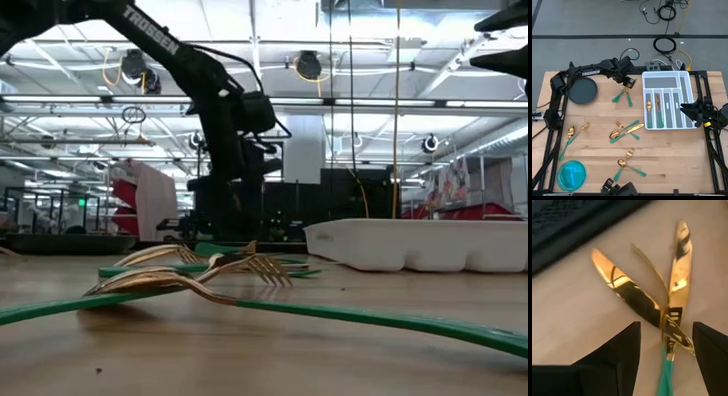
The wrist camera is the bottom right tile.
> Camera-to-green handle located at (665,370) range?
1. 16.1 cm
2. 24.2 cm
1
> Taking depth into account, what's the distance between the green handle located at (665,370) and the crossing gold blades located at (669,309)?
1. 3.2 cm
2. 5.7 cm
2
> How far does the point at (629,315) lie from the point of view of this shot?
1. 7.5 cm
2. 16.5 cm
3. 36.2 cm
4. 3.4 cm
2
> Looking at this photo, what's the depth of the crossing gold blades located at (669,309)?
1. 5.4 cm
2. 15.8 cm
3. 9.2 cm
2
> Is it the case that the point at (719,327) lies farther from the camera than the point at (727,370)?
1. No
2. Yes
2
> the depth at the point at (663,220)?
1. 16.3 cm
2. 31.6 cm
1
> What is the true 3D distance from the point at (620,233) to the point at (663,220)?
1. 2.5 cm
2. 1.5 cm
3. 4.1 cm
3
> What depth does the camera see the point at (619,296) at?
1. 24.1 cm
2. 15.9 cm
2
